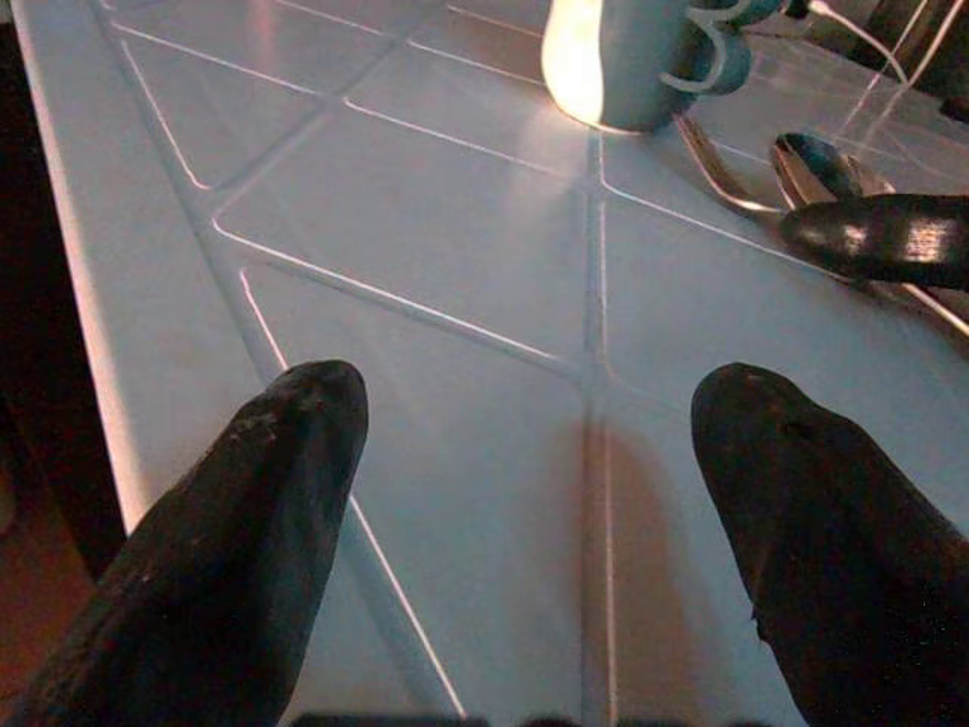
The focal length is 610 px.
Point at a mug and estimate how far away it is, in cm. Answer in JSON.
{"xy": [627, 64], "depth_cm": 24.0}
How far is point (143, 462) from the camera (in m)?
0.100
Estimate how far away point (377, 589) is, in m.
0.094
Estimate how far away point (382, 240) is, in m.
0.166
